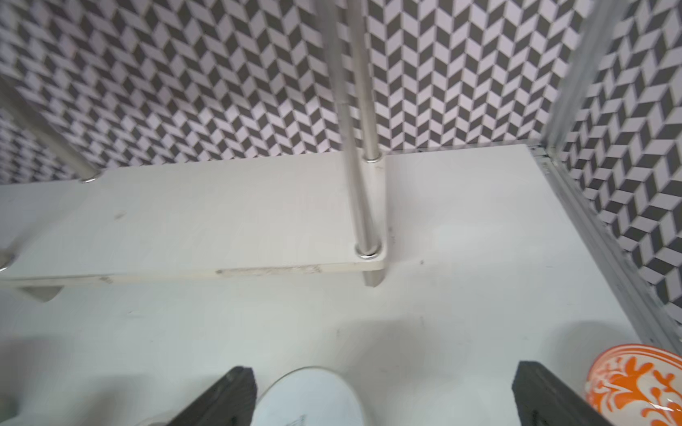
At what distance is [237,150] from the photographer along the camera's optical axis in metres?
0.549

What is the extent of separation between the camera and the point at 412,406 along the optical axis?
25.3 centimetres

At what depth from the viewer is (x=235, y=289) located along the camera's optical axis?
367 mm

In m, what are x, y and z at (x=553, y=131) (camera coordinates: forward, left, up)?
(0.455, -0.384, 0.138)

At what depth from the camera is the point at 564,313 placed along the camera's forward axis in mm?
280

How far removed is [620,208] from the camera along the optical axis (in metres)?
0.346

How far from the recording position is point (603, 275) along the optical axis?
0.303 metres

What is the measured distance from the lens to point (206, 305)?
0.359 meters

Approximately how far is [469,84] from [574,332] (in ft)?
1.188

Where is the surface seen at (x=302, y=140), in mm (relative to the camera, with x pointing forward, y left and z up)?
(522, 67, 127)

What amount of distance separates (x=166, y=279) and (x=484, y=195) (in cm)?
43.8

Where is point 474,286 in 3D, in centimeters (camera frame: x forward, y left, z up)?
(31.6, -16.4, -8.4)

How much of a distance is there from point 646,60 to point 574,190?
18.2 cm

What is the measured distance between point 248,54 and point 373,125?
0.228 metres

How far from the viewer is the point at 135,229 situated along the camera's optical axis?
0.370 meters

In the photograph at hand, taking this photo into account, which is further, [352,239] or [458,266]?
[458,266]

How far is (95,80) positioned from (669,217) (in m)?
0.833

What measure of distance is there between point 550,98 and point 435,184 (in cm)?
24.7

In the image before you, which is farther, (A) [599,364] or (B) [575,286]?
(B) [575,286]

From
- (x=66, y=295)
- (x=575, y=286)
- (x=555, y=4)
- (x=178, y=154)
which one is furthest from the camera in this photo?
(x=178, y=154)

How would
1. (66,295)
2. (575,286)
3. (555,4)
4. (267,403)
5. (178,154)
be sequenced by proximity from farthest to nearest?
(178,154), (66,295), (555,4), (575,286), (267,403)

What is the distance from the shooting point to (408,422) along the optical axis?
245mm
